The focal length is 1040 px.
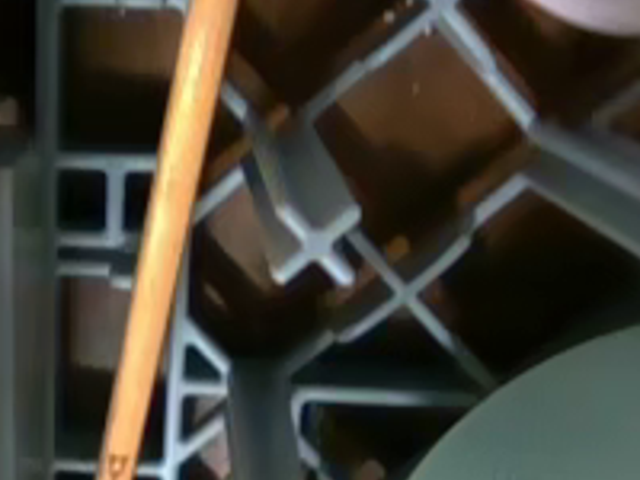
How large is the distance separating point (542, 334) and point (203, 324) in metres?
0.072

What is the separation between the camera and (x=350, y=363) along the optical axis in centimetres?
22.7

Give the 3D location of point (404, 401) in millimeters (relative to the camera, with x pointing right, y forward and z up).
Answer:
(17, 221, -34)

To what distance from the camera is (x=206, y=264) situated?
222mm

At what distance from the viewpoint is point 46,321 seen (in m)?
0.208

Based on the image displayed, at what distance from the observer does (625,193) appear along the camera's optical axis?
17.3cm

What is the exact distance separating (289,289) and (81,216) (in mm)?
47

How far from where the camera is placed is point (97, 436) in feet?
0.735

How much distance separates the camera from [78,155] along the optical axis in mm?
203

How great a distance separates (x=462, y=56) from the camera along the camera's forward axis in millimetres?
219

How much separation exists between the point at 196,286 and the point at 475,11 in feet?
0.249

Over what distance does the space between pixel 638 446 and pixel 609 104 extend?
0.244ft

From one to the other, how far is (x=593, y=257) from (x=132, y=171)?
0.315 feet

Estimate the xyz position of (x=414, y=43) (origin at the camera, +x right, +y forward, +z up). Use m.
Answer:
(0.017, 0.218, 0.038)

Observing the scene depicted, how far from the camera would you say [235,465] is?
18.2cm

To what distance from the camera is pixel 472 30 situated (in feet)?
0.658

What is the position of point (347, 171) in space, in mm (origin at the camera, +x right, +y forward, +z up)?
(4, 224, 14)
